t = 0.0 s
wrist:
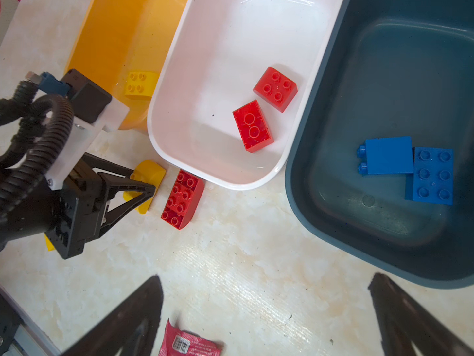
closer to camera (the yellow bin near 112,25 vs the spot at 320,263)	The spot at 320,263.
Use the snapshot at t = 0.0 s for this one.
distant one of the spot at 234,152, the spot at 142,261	The spot at 142,261.
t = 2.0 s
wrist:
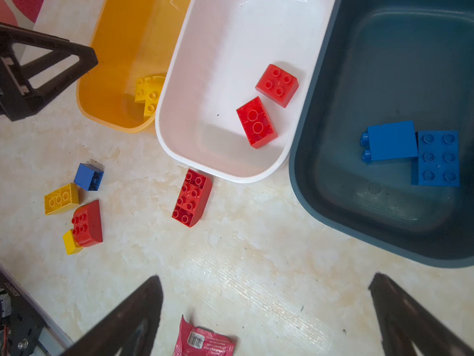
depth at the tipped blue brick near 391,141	18.2 cm.
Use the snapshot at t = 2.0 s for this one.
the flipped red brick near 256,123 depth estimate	25.5 cm.
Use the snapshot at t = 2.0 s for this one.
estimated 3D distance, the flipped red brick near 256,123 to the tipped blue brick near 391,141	14.1 cm.
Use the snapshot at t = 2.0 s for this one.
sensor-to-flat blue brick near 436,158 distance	17.5 cm.
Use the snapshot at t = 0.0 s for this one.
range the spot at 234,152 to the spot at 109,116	13.2 cm.
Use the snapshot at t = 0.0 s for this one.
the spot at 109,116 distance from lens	22.0 cm.
